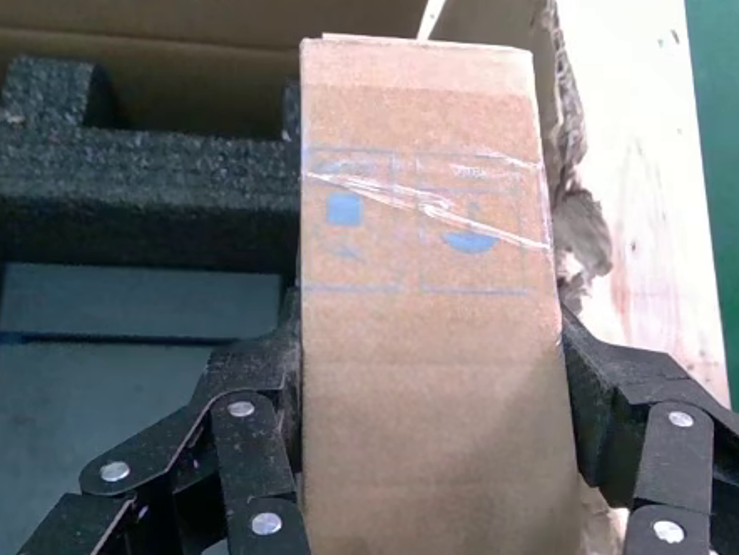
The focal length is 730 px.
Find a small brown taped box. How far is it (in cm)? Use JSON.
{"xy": [440, 462], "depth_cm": 13.6}
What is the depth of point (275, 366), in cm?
12.9
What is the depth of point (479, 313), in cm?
14.6
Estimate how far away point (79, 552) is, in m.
0.089
